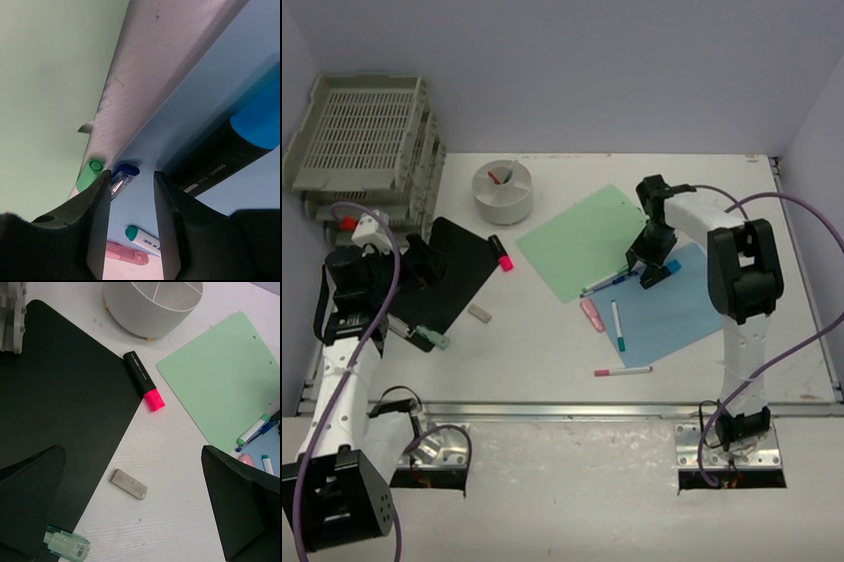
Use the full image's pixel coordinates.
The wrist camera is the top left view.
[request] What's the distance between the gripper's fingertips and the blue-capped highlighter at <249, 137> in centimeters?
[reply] From the fingertips, the distance to the blue-capped highlighter at <249, 137> comes to 7.6cm.
